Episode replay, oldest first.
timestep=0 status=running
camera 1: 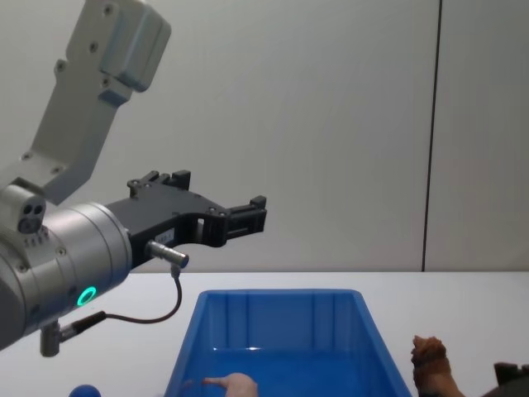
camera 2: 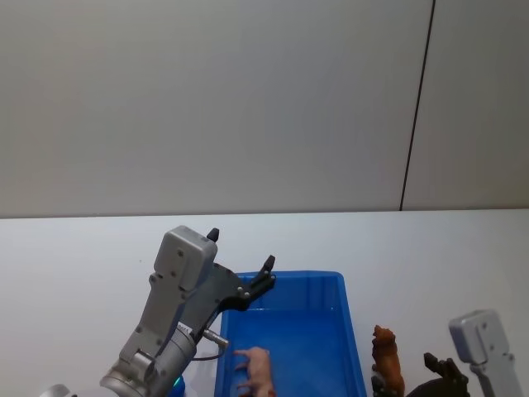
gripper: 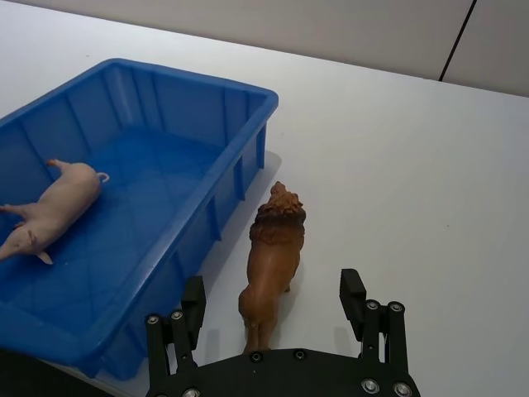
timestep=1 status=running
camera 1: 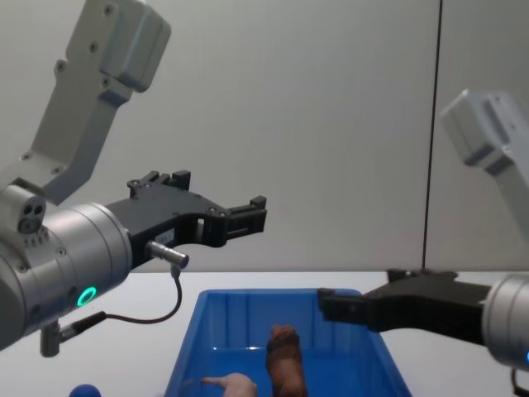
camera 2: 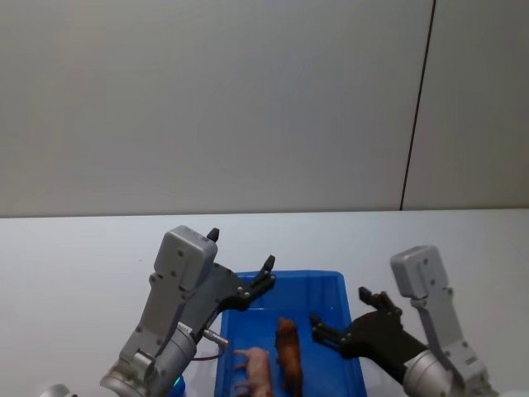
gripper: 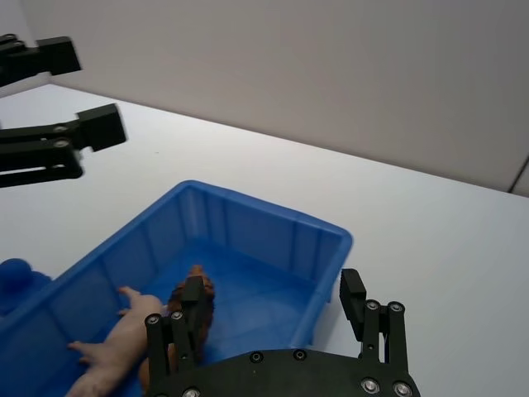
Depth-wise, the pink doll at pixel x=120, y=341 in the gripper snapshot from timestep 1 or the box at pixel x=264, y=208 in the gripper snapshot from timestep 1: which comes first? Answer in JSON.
{"answer": "pink doll"}
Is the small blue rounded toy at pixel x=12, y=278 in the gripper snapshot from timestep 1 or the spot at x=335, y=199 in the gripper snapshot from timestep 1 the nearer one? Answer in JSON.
{"answer": "small blue rounded toy at pixel x=12, y=278 in the gripper snapshot from timestep 1"}
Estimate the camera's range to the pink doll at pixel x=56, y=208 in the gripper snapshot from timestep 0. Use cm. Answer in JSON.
{"answer_cm": 23.8}
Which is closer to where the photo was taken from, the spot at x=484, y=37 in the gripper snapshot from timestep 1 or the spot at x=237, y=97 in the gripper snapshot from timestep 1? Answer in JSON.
{"answer": "spot at x=484, y=37 in the gripper snapshot from timestep 1"}
